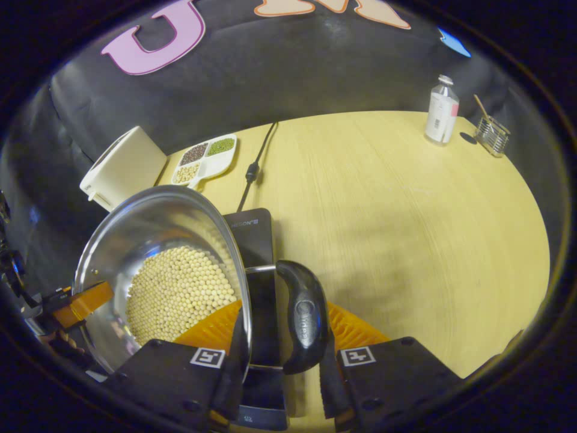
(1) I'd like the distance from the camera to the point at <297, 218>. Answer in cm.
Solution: 28.8 centimeters
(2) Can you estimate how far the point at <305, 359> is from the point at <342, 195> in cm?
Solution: 26.0 centimeters
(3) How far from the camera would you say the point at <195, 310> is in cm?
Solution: 16.0 centimeters
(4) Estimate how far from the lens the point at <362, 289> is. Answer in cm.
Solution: 20.8 centimeters
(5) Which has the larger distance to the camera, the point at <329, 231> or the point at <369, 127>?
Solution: The point at <369, 127>
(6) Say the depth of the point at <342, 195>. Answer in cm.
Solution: 29.1 centimeters
